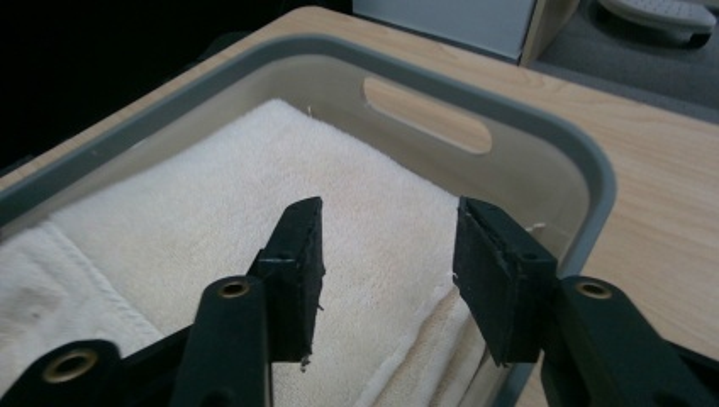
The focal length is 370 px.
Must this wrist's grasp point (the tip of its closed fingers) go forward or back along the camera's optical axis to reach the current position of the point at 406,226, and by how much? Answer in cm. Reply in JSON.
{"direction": "forward", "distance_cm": 5.2}

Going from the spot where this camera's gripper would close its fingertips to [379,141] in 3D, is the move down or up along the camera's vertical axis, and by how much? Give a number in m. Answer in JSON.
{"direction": "up", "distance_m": 0.045}

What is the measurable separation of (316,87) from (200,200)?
10.7 centimetres

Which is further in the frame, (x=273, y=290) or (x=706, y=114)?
(x=706, y=114)

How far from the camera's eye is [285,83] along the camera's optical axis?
0.751 ft

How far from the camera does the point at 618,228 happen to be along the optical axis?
0.22 metres

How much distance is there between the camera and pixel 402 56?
0.36m

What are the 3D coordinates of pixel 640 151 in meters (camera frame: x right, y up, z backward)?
(0.200, 0.036, -0.260)

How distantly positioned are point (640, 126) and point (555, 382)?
28.7 centimetres

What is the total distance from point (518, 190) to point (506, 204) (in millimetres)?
13

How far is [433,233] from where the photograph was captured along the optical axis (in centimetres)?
16.3

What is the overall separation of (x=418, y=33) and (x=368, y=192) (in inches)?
55.35

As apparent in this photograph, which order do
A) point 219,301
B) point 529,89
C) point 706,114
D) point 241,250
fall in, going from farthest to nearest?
point 706,114, point 529,89, point 241,250, point 219,301

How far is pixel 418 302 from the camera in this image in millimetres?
147

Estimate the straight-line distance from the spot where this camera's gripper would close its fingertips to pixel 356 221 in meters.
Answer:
0.05

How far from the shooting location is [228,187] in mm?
172

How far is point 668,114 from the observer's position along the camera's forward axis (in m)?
0.28

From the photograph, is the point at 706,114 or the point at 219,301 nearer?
the point at 219,301

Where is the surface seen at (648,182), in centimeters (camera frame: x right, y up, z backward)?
(19.2, 1.4, -24.2)

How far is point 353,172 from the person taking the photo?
17.9cm

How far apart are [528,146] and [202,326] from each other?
154 millimetres

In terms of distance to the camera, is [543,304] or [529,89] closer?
[543,304]

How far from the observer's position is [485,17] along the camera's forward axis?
1230 millimetres

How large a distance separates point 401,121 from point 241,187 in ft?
0.32

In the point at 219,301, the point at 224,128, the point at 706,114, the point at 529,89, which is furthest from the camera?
the point at 706,114

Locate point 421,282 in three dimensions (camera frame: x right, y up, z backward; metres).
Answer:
(0.026, -0.033, -0.151)

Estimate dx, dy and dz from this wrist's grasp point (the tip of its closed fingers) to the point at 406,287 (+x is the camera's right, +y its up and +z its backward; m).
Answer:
(0.010, -0.028, -0.038)
